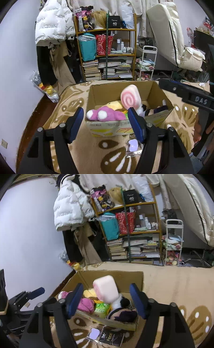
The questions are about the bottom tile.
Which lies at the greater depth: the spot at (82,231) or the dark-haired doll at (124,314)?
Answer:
the spot at (82,231)
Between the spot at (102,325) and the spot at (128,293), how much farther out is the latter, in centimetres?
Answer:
approximately 7.4 centimeters
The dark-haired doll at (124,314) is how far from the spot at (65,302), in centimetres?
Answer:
approximately 13.8 centimeters
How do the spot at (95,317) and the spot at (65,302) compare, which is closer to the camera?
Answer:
the spot at (65,302)
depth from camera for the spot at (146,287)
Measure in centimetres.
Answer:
approximately 28.5 centimeters
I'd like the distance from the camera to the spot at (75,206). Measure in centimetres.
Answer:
approximately 60.8 centimeters
